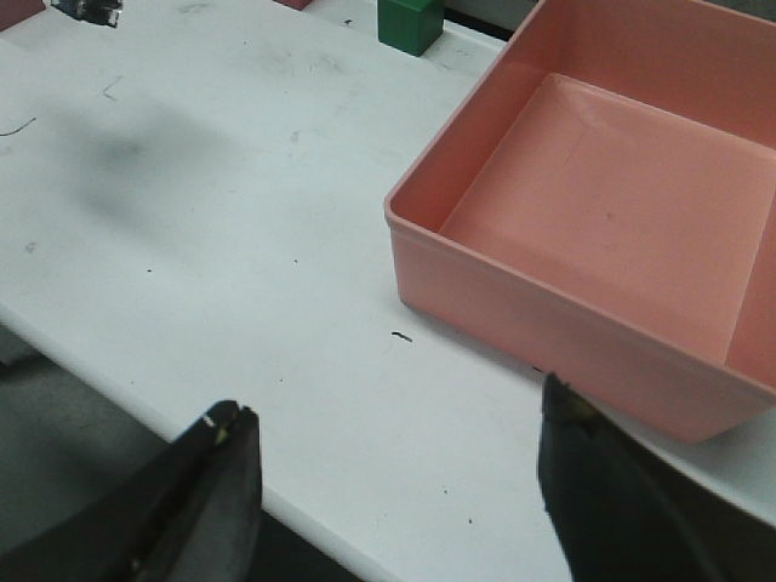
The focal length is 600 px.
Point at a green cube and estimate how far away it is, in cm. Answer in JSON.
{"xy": [408, 23], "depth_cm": 56.7}
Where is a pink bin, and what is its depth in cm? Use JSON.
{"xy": [583, 221], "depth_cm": 47.3}
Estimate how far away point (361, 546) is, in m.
0.34
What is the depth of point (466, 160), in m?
0.46
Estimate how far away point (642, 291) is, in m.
0.44
